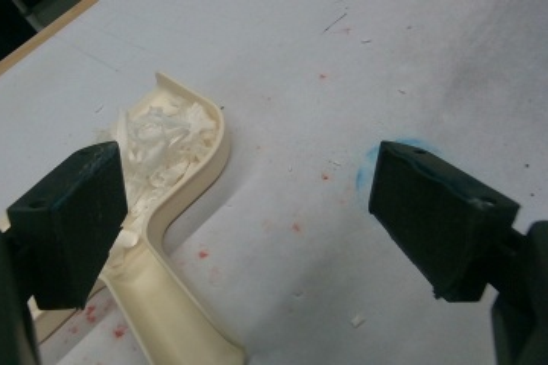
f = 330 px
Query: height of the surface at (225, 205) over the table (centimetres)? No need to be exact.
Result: Roughly 0 cm.
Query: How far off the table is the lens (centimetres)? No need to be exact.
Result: Roughly 14 cm.
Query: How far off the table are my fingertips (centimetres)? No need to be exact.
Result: Roughly 5 cm.
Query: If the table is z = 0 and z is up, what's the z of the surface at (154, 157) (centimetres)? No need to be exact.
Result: Roughly 3 cm.
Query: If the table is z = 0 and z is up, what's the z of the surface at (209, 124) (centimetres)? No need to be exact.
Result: Roughly 2 cm.
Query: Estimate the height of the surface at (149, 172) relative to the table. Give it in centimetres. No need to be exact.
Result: Roughly 2 cm.
